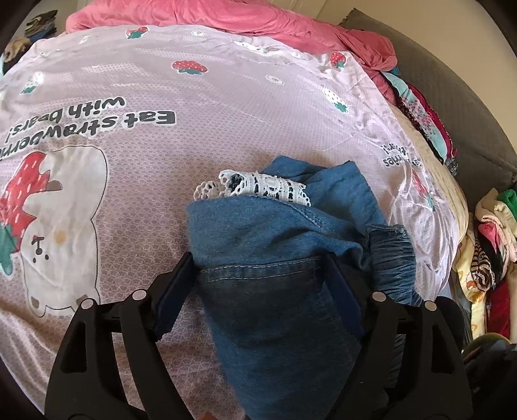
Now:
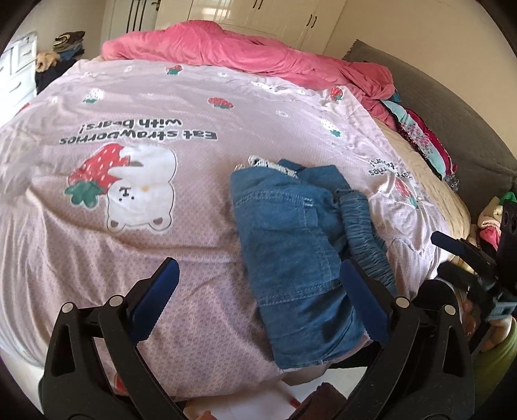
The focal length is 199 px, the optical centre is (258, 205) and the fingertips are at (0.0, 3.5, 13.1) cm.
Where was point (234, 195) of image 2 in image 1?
[196, 255]
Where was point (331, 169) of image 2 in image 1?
[350, 170]
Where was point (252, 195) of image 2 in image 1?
[231, 270]
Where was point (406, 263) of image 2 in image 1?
[425, 290]
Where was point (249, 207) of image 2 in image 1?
[225, 296]
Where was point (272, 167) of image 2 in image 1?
[265, 190]
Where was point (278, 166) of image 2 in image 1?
[276, 180]
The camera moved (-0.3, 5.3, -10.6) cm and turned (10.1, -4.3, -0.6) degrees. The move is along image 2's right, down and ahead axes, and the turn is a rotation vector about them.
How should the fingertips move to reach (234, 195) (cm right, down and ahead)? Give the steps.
Same point in image 1: (196, 255)
Lens distortion: small
With the camera's turn undone = (196, 255) rotated by (-10.1, 4.3, 0.6) degrees = (208, 292)
Disparity in y = 292 - 195 = 97 px
Pixels from centre = 292 - 205 = 87 px
Depth = (focal length · move down - pixels from centre · move ahead) / disparity = (199 · 5.3 - 87 · (-10.6)) / 97 = (1054.7 - (-922.2)) / 97 = 1976.9 / 97 = 20.4 cm
Right of the camera = (x - centre x) · depth / focal length = (234 - 258) · 20.4 / 199 = -2.5 cm
Down from the camera = (y - centre y) · depth / focal length = (195 - 205) · 20.4 / 199 = -1.0 cm
From the fingertips = (right, down, depth) - fingertips = (-2.5, -1.0, 20.4) - (0.0, 3.5, 13.1) = (-2.5, -4.5, 7.3) cm
Between the fingers? no
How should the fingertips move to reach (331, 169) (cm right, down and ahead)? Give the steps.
Same point in image 1: (350, 170)
Lens distortion: small
With the camera's turn undone = (350, 170) rotated by (-10.1, 4.3, 0.6) degrees = (367, 206)
Disparity in y = 206 - 169 = 37 px
Pixels from centre = 206 - 205 = 1 px
Depth = (focal length · move down - pixels from centre · move ahead) / disparity = (199 · 5.3 - 1 · (-10.6)) / 37 = (1054.7 - (-10.6)) / 37 = 1065.3 / 37 = 28.8 cm
Right of the camera ≈ 11.3 cm
Down from the camera ≈ -5.6 cm
From the fingertips = (right, down, depth) - fingertips = (11.3, -5.6, 28.8) - (0.0, 3.5, 13.1) = (11.3, -9.1, 15.7) cm
Between the fingers? no
